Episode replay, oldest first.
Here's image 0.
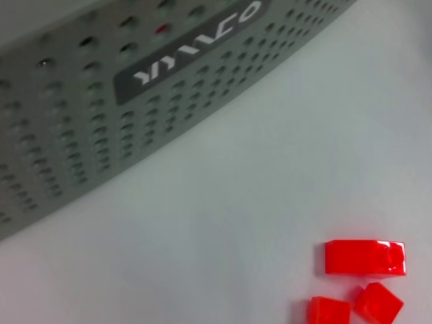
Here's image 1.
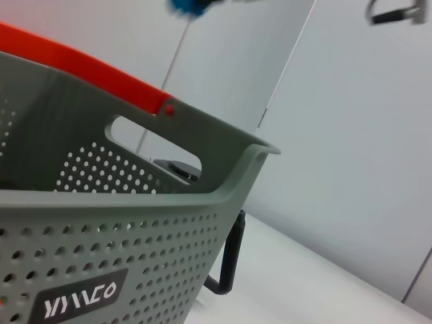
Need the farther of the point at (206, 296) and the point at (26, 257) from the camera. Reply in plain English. As for the point at (206, 296) and the point at (26, 257), the farther away is the point at (206, 296).
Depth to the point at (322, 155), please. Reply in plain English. The point at (322, 155) appears at a camera distance of 0.946 m.
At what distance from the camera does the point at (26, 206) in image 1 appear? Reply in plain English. The picture puts the point at (26, 206) in image 1 at a depth of 0.169 m.
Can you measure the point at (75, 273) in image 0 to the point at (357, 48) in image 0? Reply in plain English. Going straight from the point at (75, 273) in image 0 to the point at (357, 48) in image 0 covers 0.193 m.
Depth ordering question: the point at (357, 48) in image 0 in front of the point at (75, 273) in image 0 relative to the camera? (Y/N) N.
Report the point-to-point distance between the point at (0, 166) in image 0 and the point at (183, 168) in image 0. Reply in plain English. The distance from the point at (0, 166) in image 0 to the point at (183, 168) in image 0 is 0.115 m.
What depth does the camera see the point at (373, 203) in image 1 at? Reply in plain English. The point at (373, 203) in image 1 has a depth from the camera of 0.914 m.
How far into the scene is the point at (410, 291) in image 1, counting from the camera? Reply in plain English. The camera sees the point at (410, 291) in image 1 at a depth of 0.895 m.
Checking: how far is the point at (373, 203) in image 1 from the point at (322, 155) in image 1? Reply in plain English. Straight-line distance, the point at (373, 203) in image 1 to the point at (322, 155) in image 1: 0.129 m.
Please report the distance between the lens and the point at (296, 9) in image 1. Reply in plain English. The camera sees the point at (296, 9) in image 1 at a depth of 0.882 m.
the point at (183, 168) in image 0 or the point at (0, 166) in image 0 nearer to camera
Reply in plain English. In the comparison between the point at (183, 168) in image 0 and the point at (0, 166) in image 0, the closer to the camera is the point at (0, 166) in image 0.
